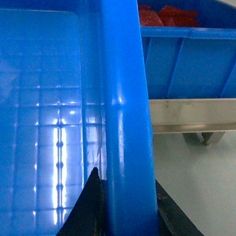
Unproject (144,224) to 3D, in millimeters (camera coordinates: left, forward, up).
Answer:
(-8, 71, -32)

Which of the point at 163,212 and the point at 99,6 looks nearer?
the point at 163,212

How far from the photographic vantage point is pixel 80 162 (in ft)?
0.751

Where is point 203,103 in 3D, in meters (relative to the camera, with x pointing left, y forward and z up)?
(-0.198, 0.558, 0.034)

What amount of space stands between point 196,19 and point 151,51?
506 mm

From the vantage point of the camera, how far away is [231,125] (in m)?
0.617

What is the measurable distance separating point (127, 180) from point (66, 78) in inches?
7.91

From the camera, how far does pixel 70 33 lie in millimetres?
273

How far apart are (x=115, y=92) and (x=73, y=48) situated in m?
0.203

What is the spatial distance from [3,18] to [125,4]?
0.739 ft

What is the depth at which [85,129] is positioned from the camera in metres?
0.230

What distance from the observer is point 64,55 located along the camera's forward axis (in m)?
0.264

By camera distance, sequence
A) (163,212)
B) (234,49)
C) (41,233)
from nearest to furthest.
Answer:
(163,212) → (41,233) → (234,49)

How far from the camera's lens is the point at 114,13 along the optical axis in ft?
0.316

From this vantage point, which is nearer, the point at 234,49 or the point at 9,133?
the point at 9,133

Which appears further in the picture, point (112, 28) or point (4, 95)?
point (4, 95)

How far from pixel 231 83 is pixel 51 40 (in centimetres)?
45.5

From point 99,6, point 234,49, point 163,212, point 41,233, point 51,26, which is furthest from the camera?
point 234,49

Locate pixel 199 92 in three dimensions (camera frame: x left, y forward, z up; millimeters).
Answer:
(-192, 567, 61)

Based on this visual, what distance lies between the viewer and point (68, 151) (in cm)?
23.1

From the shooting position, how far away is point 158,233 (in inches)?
2.81

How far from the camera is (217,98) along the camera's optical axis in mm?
591

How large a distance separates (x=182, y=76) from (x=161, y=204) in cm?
48.2
